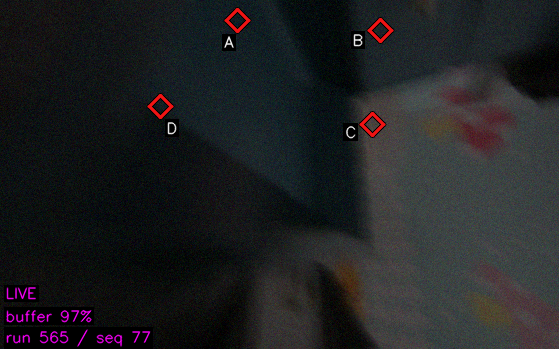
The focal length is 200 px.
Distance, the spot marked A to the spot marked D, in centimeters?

8

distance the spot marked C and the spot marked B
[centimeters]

23

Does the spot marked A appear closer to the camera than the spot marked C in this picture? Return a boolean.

true

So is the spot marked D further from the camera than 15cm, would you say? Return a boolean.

false

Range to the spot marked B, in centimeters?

14

